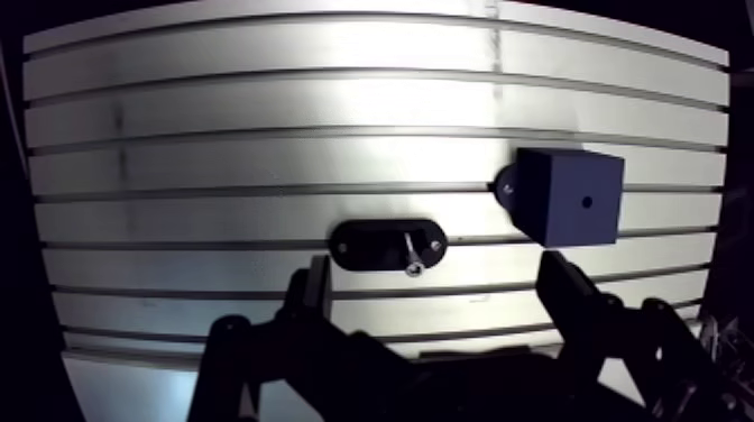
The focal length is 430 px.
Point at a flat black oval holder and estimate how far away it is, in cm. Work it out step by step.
Position in the image: (388, 246)
Edges: (329, 247), (448, 245)
Size in pixels = sqrt((448 - 329)^2 + (247 - 245)^2) = 119 px
Physical size: about 10.5 cm
Depth = focal length * physical size / size in pixels = 430 * 10.5 / 119 = 37.9 cm
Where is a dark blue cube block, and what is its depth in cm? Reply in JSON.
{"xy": [570, 199], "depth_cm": 31.3}
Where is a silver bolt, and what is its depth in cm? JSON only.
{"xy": [411, 251], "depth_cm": 36.3}
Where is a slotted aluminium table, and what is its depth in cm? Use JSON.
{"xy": [224, 135], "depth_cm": 36.0}
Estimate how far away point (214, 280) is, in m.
0.386
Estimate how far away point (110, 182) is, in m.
0.359
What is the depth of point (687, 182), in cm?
39.0
